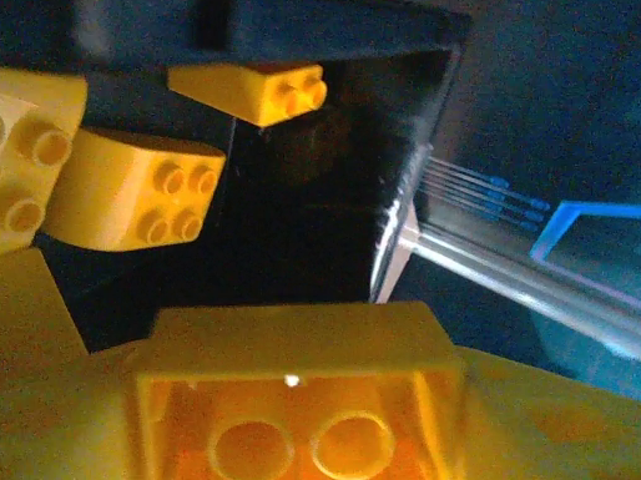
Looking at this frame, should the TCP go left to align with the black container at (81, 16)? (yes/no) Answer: Yes.
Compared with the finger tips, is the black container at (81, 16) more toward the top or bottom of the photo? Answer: Top.
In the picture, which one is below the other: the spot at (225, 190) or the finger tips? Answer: The finger tips.
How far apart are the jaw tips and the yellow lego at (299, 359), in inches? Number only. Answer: 0.8
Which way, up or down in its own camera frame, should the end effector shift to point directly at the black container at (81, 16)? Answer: up
